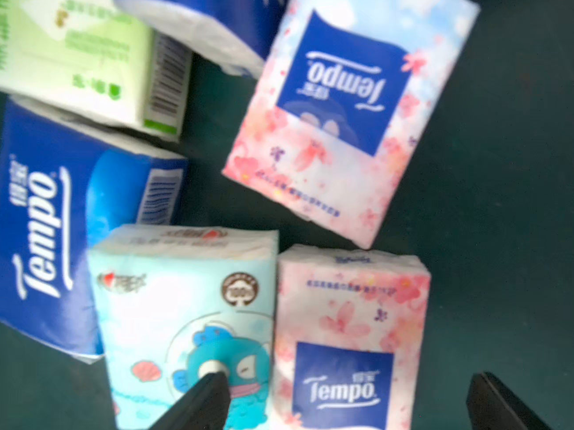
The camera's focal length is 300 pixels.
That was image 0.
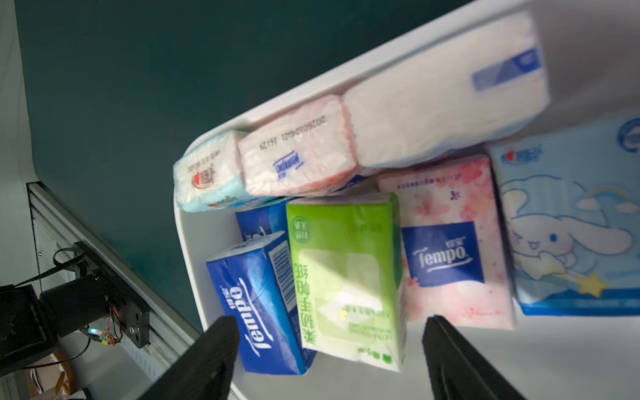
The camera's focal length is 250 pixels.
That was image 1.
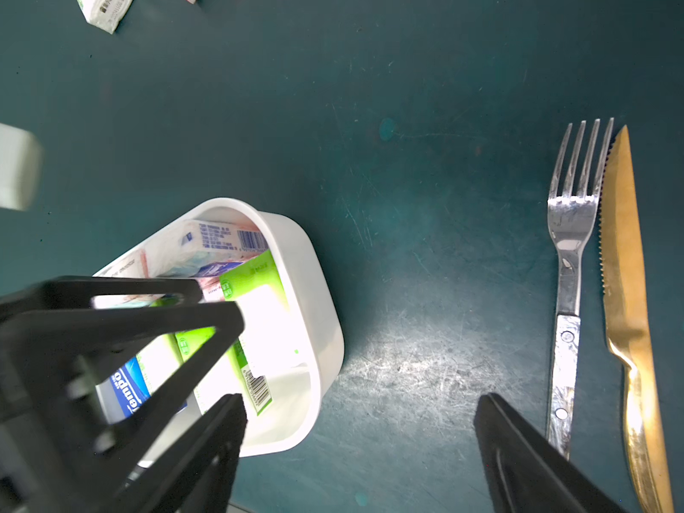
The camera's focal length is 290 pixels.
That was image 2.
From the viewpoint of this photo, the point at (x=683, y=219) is 15.4 centimetres away.
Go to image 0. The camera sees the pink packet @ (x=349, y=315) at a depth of 9.6 centimetres.
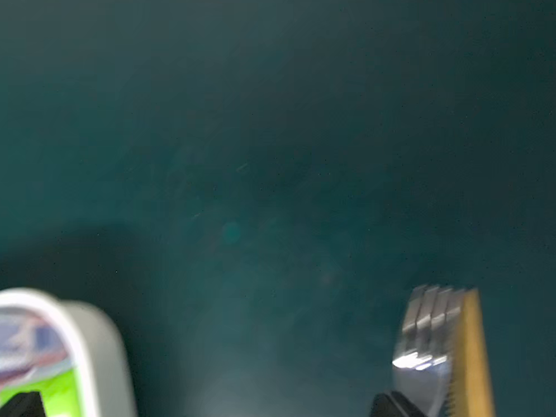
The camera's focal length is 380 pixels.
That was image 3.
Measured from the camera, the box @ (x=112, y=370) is 20.7 centimetres away.
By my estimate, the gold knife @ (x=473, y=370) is 23.9 centimetres from the camera.
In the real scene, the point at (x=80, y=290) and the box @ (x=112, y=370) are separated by 7.1 centimetres, point to point.
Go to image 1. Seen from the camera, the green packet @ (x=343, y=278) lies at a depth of 11.8 centimetres.
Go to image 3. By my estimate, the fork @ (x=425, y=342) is 24.2 centimetres from the camera.
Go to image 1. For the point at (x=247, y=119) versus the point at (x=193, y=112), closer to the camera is the point at (x=247, y=119).
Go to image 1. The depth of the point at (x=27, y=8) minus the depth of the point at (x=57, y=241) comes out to -9.3 centimetres.
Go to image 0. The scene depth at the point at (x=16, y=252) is 12.1 centimetres.
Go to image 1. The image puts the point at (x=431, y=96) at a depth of 7.5 centimetres.
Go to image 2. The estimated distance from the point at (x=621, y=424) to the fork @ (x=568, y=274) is 9.0 centimetres.
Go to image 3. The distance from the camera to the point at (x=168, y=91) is 27.8 centimetres.
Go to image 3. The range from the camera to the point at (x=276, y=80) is 27.7 centimetres.
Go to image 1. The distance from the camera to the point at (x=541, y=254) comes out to 10.7 centimetres.
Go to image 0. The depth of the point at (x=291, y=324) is 9.9 centimetres.
